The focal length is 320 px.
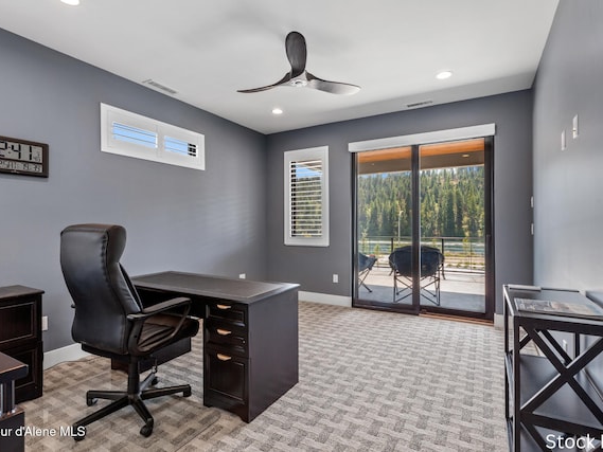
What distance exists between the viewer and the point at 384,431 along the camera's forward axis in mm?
1893

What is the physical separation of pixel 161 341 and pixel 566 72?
3.11 metres

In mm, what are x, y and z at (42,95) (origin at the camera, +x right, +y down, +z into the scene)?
(-2240, -1133, 2840)

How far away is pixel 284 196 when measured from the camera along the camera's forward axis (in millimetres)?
5404

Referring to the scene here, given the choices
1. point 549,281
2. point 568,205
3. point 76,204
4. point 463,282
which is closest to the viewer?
point 568,205

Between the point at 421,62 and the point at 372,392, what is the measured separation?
2.99m

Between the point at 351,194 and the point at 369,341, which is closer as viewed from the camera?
the point at 369,341

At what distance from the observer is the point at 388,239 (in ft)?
15.0

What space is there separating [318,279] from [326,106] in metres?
2.63

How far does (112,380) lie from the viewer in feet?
8.54

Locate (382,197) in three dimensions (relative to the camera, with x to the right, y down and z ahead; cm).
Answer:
(119, -42, 460)

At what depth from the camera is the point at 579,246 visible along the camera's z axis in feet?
5.72

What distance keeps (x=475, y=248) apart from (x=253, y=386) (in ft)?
10.8

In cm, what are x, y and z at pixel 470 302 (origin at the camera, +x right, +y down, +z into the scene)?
(227, 102, 414)

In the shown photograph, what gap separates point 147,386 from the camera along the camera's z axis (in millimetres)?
2348

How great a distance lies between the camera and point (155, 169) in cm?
377

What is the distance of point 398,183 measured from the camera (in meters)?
4.47

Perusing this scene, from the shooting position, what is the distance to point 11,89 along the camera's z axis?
266 centimetres

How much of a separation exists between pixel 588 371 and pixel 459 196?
2838mm

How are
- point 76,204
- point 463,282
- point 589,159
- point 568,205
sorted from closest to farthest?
point 589,159, point 568,205, point 76,204, point 463,282

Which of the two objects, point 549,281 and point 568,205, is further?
point 549,281

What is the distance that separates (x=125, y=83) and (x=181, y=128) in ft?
2.53

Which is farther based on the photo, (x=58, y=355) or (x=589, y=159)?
(x=58, y=355)
